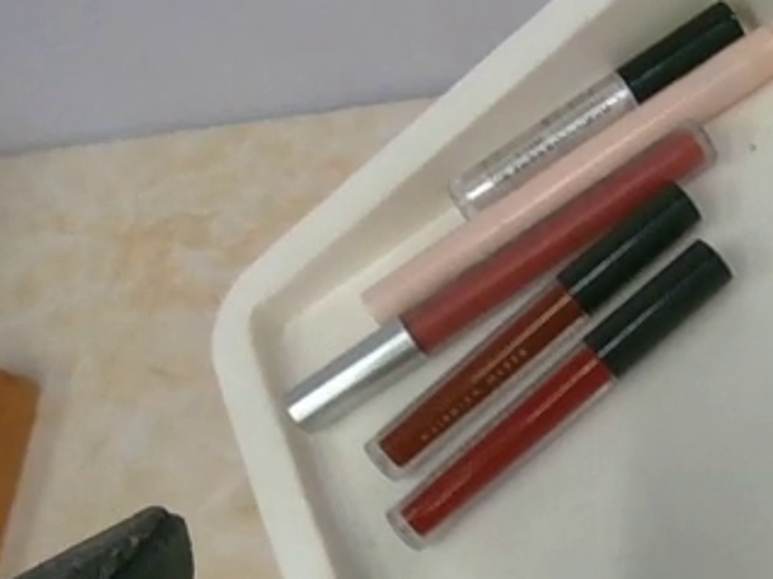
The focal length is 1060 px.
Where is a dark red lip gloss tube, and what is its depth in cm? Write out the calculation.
Pixel: (691, 278)
Endpoints: (403, 537), (717, 253)
Apparent size = √((717 - 403)² + (537 - 253)²) = 423 px
Actual size ≈ 10.4 cm
Depth = focal length × actual size / apparent size = 1060 × 10.4 / 423 = 26.1 cm
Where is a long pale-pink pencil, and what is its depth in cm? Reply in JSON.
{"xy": [747, 64], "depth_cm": 27.5}
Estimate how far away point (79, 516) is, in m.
0.63
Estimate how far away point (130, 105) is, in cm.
70.7
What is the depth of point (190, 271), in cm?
66.9
